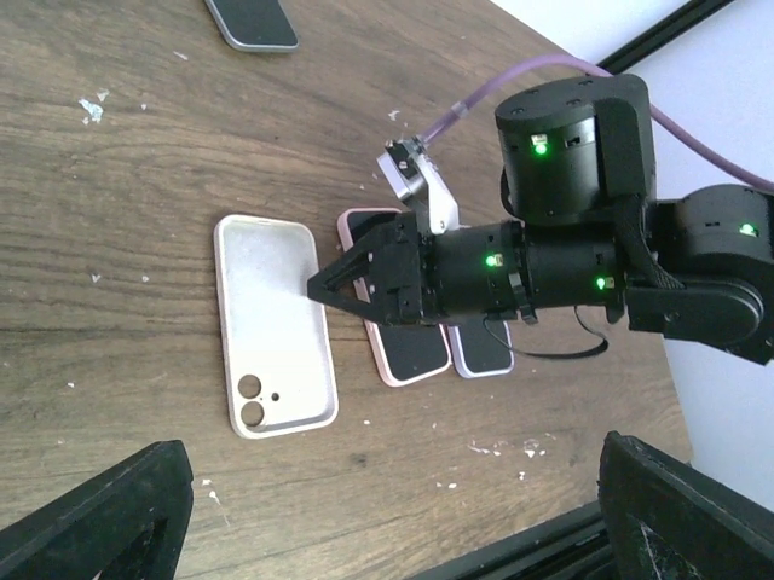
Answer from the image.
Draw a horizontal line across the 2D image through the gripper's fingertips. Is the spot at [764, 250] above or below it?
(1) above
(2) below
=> (1)
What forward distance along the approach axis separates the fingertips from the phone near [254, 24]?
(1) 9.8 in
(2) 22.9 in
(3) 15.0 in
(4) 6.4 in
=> (3)
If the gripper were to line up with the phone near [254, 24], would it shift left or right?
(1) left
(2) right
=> (1)
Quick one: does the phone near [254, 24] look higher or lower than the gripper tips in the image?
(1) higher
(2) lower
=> (1)
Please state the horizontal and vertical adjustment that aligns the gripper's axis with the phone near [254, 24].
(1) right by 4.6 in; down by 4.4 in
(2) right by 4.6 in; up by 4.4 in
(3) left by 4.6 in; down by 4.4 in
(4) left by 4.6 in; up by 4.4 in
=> (4)
